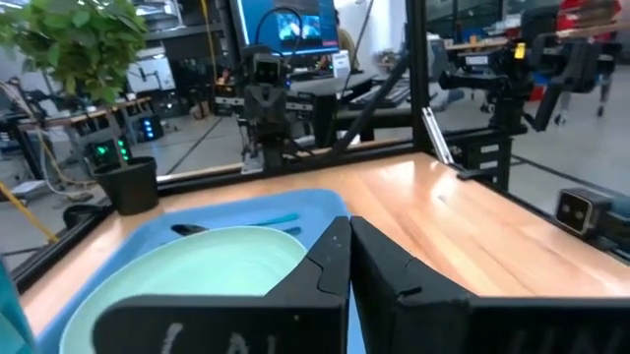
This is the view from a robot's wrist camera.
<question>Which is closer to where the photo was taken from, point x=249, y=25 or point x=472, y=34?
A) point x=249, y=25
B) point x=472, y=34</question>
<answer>A</answer>
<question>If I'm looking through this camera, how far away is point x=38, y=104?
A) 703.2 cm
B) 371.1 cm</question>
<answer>B</answer>
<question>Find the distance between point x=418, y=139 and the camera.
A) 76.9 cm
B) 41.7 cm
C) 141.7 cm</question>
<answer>A</answer>
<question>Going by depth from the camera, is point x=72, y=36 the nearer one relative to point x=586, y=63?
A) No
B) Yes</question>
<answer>B</answer>
